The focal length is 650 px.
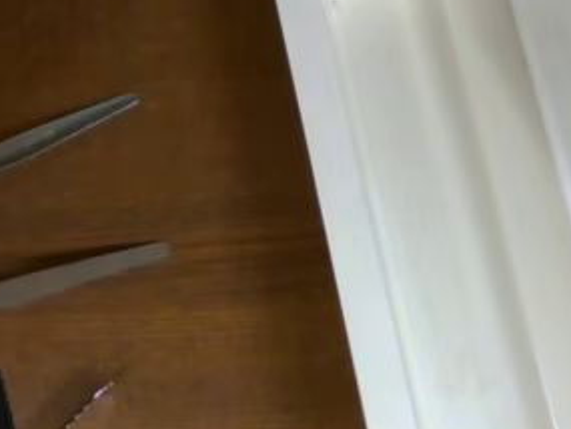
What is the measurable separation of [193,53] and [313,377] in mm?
155

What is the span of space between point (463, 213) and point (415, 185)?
25mm

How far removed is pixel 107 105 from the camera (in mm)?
300

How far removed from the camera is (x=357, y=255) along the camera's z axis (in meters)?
0.24

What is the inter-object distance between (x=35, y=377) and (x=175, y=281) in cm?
7.0

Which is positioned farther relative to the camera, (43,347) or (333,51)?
(43,347)

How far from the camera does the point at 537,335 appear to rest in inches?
10.85

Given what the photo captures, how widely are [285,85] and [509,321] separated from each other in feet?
0.47

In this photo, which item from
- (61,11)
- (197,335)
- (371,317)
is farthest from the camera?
(61,11)

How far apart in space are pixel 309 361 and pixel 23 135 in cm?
16.2

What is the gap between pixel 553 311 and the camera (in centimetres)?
26.5

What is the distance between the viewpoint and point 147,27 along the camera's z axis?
0.998 feet

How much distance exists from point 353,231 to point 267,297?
2.53 inches

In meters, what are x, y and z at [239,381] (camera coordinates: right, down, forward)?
(-0.019, 0.070, 0.281)

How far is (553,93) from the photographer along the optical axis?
0.952ft

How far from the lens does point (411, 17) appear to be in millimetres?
297

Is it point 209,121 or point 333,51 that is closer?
point 333,51

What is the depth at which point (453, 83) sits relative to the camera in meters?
0.29

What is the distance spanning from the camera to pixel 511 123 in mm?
273

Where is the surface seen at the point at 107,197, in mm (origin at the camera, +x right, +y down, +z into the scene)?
(-79, -8, 294)

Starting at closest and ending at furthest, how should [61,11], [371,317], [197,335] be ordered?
[371,317]
[197,335]
[61,11]

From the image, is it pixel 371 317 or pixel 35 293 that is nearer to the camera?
pixel 371 317

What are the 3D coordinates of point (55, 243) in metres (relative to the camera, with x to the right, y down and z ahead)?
(-0.101, 0.012, 0.292)
